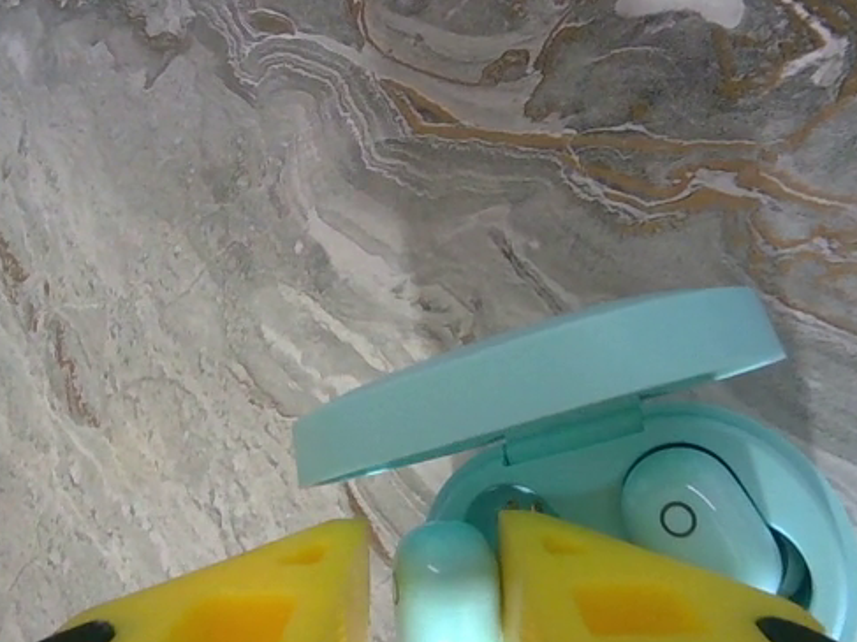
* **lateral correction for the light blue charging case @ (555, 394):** right
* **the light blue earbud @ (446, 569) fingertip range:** 6 mm
